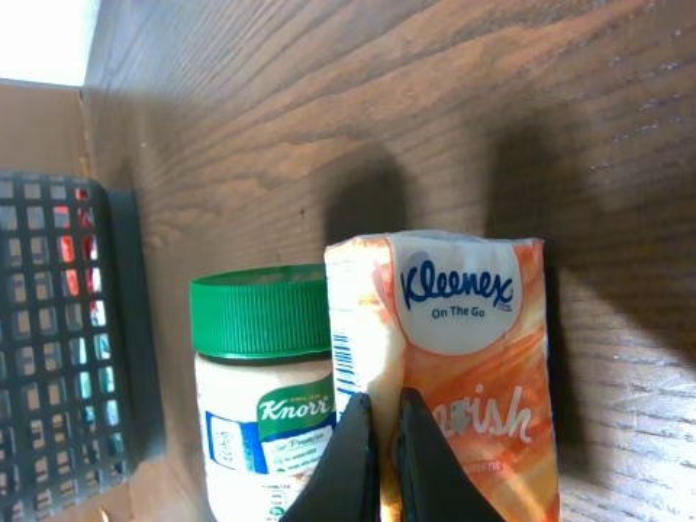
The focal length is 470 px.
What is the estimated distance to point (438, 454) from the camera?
0.218 feet

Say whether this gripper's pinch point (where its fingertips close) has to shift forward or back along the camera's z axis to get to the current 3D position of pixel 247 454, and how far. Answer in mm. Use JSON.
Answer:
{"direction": "forward", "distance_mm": 49}

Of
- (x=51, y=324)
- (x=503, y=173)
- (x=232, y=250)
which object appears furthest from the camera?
(x=51, y=324)

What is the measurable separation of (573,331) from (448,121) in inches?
2.84

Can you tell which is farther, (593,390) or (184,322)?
(184,322)

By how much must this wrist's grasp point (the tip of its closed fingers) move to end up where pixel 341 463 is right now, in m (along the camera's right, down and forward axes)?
(-0.006, -0.006, -0.028)

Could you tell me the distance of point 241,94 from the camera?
0.274m

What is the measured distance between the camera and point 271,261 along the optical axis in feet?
0.859

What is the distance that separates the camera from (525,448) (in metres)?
0.108

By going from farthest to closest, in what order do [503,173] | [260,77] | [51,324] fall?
[51,324], [260,77], [503,173]

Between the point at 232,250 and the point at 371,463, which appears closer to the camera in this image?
the point at 371,463

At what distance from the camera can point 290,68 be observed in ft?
0.733

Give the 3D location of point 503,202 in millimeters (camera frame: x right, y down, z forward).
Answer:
(44, -16, 129)

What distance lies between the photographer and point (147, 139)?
481 mm

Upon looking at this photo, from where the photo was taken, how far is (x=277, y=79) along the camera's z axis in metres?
0.236

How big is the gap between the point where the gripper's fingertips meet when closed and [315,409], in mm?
50

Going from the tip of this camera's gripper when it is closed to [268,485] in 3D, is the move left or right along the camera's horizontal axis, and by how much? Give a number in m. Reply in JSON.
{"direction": "left", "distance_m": 0.029}

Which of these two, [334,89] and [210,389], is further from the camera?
[334,89]

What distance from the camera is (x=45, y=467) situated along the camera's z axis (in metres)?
0.483

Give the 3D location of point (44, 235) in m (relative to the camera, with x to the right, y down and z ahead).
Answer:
(-0.313, -0.026, 0.502)

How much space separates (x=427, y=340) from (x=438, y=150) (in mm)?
75

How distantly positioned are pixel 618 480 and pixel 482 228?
7.3cm

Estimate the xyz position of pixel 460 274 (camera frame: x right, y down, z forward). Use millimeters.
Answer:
(24, 3, 99)

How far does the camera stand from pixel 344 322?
0.101 meters

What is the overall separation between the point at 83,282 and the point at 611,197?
21.20 inches

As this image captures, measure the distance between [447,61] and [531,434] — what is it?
4.26 inches

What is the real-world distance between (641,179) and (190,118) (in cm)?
33.0
